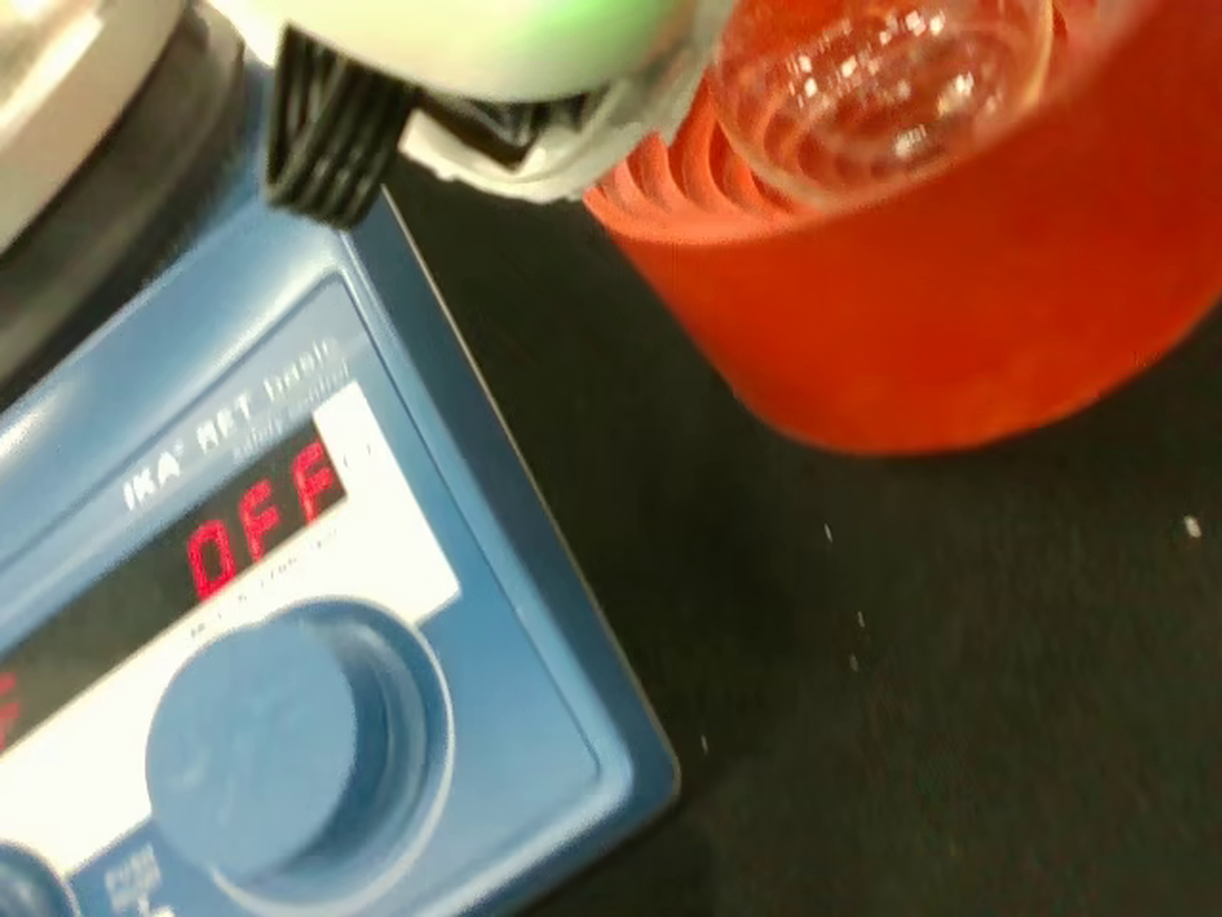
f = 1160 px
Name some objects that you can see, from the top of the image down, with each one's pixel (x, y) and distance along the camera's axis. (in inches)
- orange round container: [1003, 291]; 6.0 in
- blue hotplate stirrer: [293, 621]; 5.8 in

